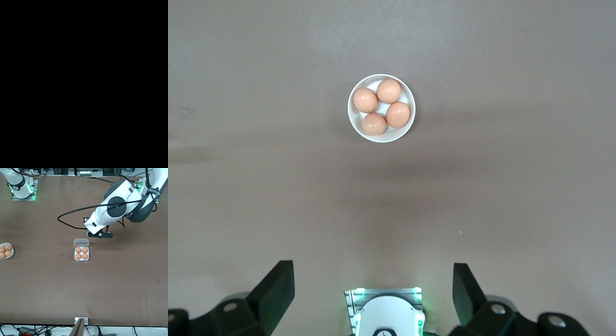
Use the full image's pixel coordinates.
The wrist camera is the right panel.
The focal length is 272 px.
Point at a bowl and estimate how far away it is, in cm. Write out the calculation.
Pixel: (407, 94)
Opposite edges: (347, 109), (416, 109)
Span in pixels = 416 - 347 = 69 px
Real span ≈ 12.1 cm
Depth = focal length * real span / span in pixels = 272 * 12.1 / 69 = 47.7 cm
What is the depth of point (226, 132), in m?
0.549
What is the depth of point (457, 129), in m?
0.524
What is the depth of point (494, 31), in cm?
46.2
